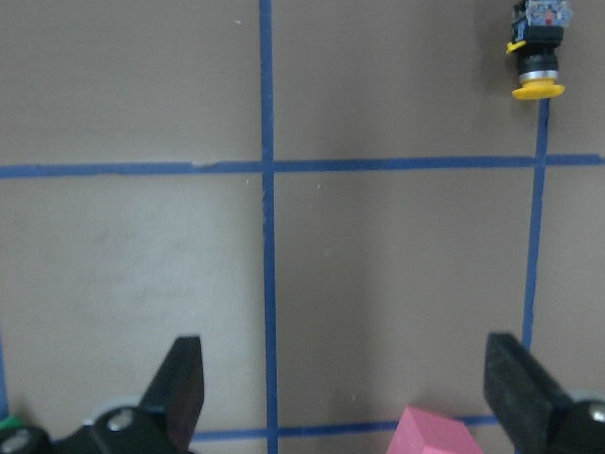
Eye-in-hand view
1. does the point at (214, 48) sit closer to the lens than the point at (193, 357) does
no
2. Does the point at (36, 272) lie beyond 30 inches of the camera?
no
3. Which is further into the scene, the point at (544, 84) or the point at (338, 438)?
point at (338, 438)
